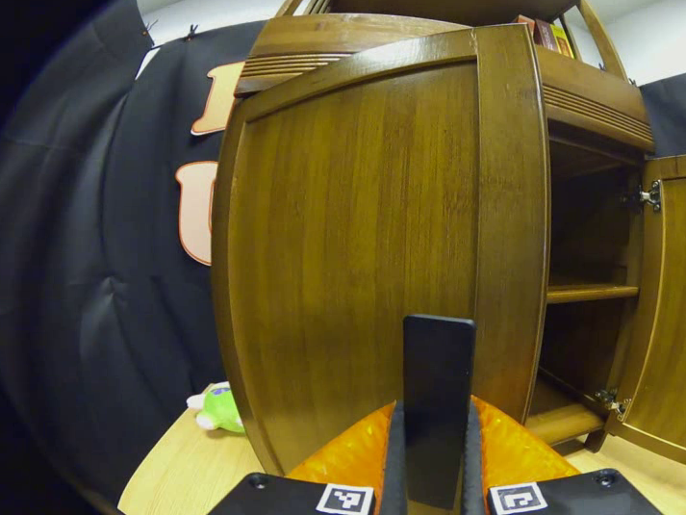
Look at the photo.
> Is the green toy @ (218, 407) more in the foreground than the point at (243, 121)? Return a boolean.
false
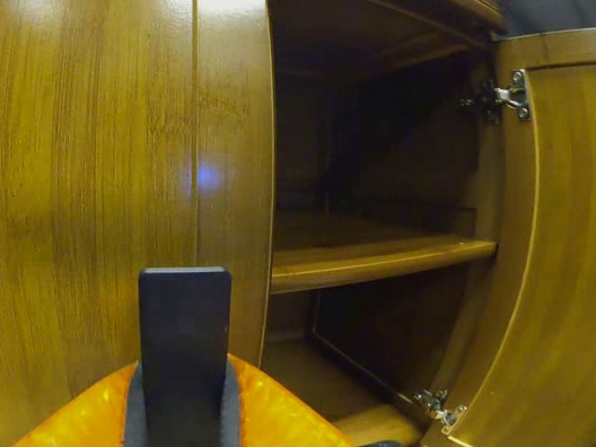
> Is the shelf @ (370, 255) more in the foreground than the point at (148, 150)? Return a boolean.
false
